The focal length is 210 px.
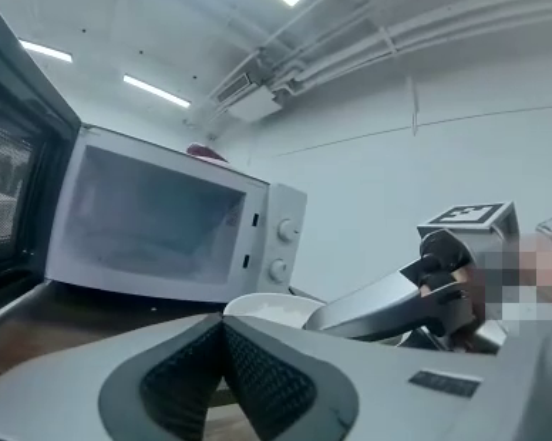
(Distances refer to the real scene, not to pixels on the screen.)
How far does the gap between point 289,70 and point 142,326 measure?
3.031 m

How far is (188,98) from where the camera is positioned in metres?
3.544

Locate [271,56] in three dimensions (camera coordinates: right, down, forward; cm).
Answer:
(2.7, -224.8, 252.2)

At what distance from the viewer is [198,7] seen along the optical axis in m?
1.774

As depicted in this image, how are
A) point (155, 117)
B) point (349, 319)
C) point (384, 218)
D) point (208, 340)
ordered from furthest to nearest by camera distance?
1. point (155, 117)
2. point (384, 218)
3. point (349, 319)
4. point (208, 340)

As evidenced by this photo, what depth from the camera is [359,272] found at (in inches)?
76.26

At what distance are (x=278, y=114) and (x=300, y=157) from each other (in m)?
1.056

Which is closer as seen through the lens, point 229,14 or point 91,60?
point 229,14

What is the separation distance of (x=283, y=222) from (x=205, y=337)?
0.316 meters

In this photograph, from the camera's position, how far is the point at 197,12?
1809 mm

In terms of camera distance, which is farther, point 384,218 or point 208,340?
point 384,218

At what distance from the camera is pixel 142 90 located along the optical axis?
10.713ft

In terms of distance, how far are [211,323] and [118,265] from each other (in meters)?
0.289

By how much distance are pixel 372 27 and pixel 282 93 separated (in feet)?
4.767

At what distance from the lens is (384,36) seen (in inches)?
57.76

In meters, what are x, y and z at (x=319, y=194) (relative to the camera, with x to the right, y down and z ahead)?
(0.488, -0.289, 2.426)

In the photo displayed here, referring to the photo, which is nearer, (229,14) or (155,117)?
(229,14)

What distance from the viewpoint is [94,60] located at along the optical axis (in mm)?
2376

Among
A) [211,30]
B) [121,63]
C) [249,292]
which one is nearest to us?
[249,292]

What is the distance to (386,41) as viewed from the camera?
1537 mm

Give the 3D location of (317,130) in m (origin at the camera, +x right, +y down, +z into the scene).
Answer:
(0.560, -1.129, 2.630)

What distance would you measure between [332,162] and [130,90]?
160.19 inches

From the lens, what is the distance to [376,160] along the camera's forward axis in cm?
204.1
